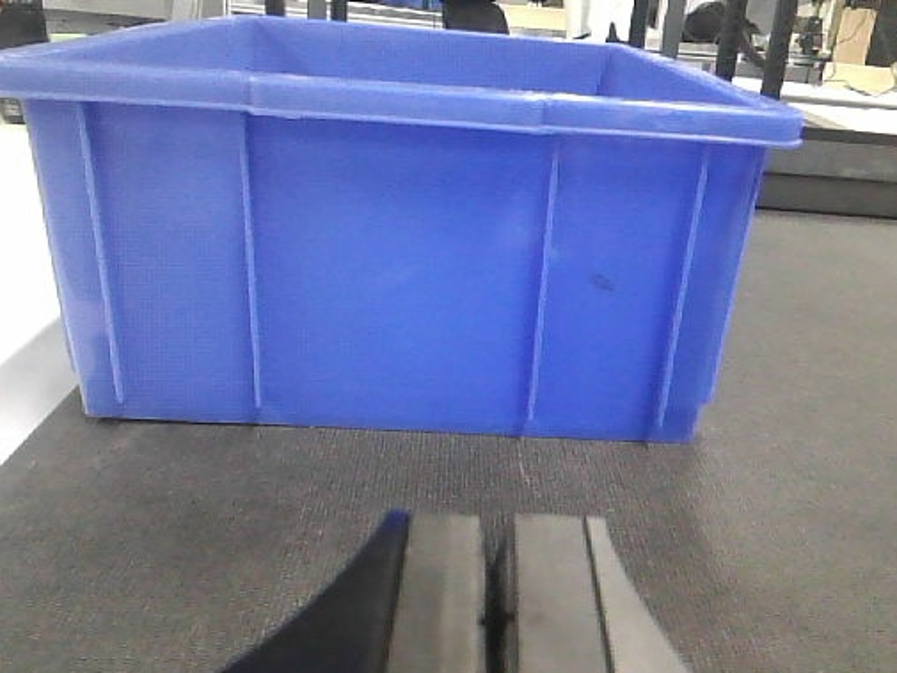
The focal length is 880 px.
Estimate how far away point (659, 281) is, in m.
0.424
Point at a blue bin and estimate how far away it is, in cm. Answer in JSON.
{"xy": [389, 251], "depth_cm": 40.9}
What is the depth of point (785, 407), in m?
0.521
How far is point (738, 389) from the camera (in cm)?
53.7
